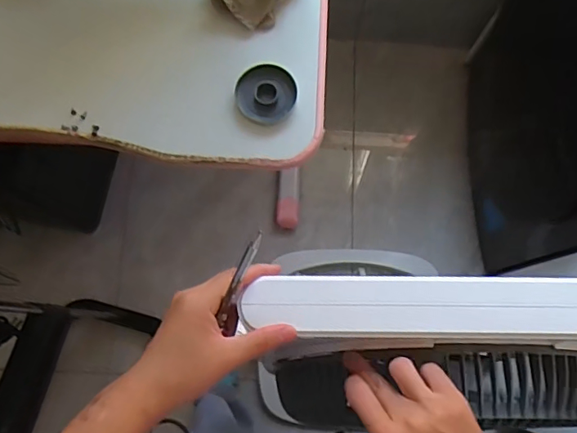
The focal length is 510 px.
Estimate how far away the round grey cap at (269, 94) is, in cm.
66.9
